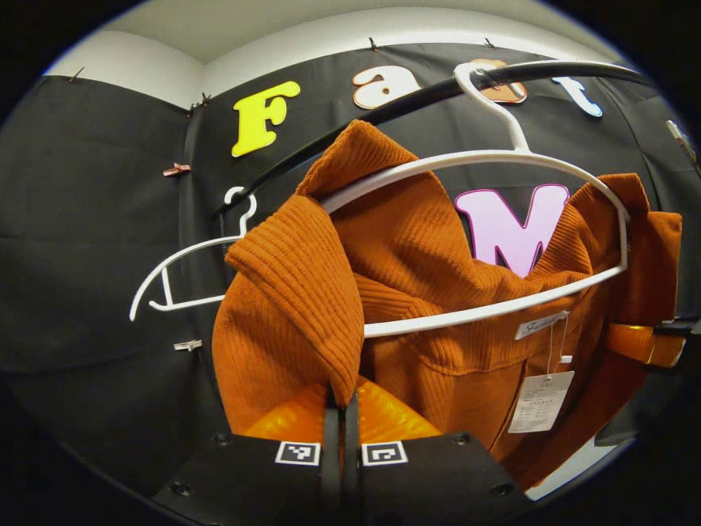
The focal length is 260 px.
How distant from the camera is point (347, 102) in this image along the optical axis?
663mm

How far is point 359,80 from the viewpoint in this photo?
0.65 m

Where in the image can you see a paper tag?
[540,399]

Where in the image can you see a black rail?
(393, 107)

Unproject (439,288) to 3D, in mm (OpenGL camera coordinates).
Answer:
(53, -17, -144)

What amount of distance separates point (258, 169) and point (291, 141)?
0.495 feet

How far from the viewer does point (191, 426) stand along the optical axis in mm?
596

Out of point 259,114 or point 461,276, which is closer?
point 461,276

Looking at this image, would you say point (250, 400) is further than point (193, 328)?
No

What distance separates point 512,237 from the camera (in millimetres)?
553

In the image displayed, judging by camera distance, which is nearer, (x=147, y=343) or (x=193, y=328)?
(x=147, y=343)

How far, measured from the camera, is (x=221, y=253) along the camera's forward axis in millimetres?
789

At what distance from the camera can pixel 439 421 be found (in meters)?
0.15

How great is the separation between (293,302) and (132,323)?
0.82 metres

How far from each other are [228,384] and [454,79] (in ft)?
0.89

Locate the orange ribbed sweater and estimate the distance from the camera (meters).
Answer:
[437,288], 0.144 meters

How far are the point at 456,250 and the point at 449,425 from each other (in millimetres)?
170

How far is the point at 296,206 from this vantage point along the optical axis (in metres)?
0.10

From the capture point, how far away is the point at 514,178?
1.794 ft

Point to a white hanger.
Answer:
(508, 157)

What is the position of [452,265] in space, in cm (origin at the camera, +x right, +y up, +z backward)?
(5.6, -0.2, -13.2)
